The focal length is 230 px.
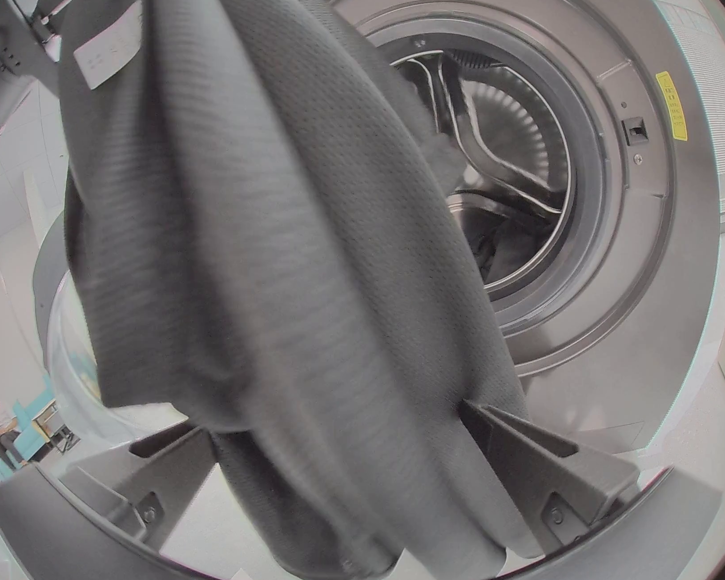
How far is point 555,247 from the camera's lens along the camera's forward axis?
20.8 centimetres

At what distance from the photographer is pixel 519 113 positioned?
311 mm

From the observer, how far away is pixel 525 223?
1.065 ft

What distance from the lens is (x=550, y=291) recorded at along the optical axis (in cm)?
18.3

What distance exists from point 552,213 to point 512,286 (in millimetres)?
266

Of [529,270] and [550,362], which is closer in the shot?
[550,362]

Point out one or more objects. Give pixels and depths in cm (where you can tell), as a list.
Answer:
- grey cloth (277, 256)
- drum (499, 248): 32.0 cm

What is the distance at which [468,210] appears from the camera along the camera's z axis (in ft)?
1.435

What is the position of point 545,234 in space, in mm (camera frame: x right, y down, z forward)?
(277, -82, 291)

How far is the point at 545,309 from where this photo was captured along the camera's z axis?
0.630 feet

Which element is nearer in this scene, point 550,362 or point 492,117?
point 550,362

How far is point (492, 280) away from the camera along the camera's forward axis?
309 millimetres

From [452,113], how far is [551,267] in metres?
0.350

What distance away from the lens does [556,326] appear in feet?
0.637

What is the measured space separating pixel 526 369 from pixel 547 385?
4.0cm

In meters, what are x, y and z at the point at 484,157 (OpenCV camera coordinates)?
(0.232, -0.246, 0.370)

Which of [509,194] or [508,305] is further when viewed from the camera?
[509,194]

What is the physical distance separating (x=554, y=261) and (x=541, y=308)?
0.166 feet
